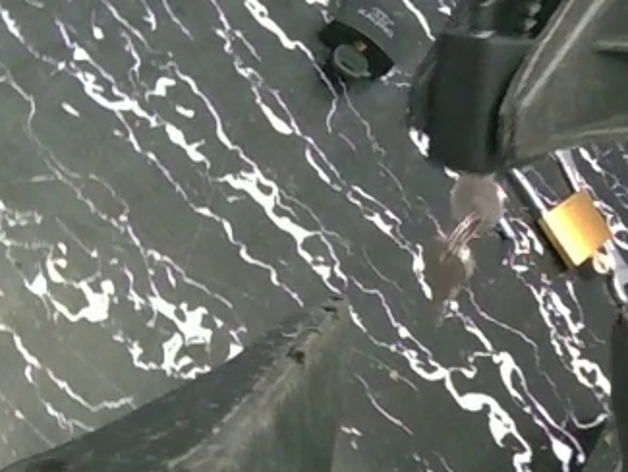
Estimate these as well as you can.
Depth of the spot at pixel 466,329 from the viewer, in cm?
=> 59.6 cm or so.
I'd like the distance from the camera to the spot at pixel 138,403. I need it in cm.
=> About 46.5 cm.
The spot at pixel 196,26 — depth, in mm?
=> Maybe 582 mm.
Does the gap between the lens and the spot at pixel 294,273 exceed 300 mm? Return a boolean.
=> True
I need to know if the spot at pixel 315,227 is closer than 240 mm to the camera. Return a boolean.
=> False
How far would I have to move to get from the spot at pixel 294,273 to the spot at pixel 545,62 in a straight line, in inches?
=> It's about 14.8 in.
